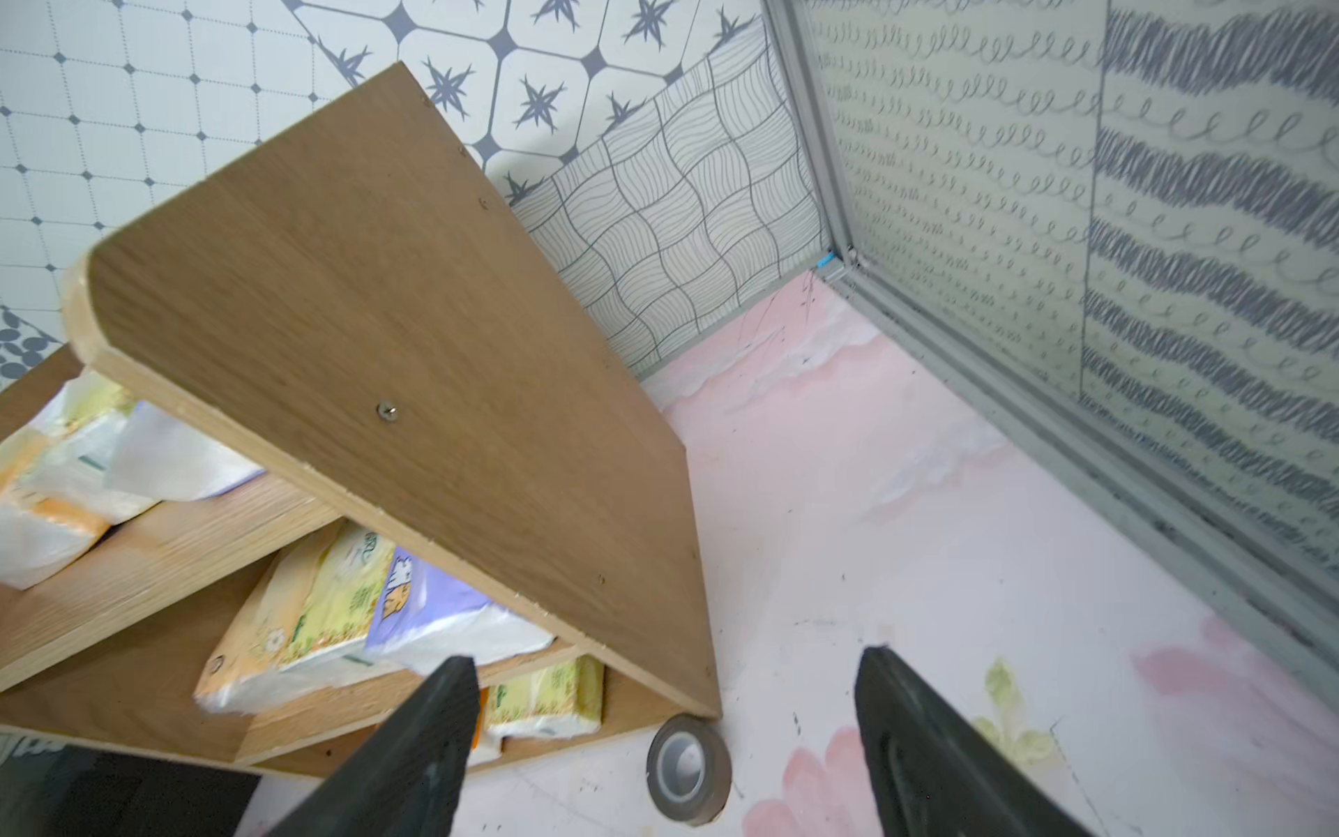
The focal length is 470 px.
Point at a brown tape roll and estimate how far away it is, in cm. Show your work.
Position in the image: (690, 757)
Edges: (646, 770), (731, 770)
Size in the image = 731 - 646 = 85 px
Actual size ~ 6.0 cm
Distance = focal length * actual size / size in the image = 470 * 6.0 / 85 = 33.2 cm
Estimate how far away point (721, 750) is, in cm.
33.0
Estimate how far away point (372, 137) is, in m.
0.23
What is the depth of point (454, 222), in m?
0.27
